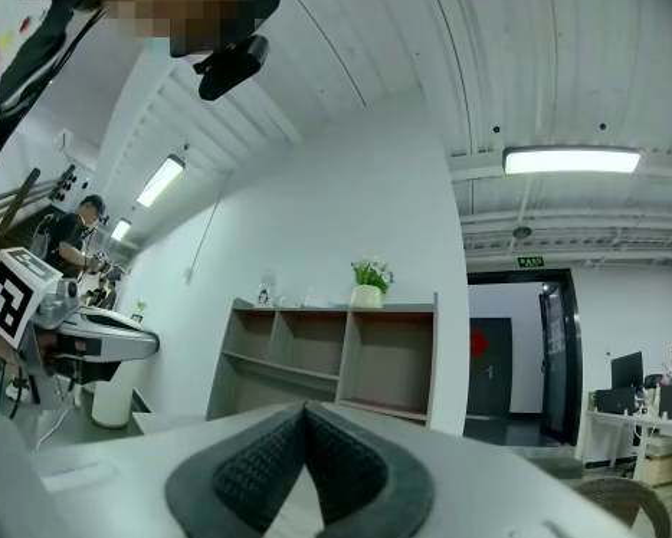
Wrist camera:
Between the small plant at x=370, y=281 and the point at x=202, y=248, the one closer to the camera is the small plant at x=370, y=281.
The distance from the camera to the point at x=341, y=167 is 1.22 m.
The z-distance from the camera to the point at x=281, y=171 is 1.53 m.
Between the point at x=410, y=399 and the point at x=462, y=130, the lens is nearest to the point at x=410, y=399.
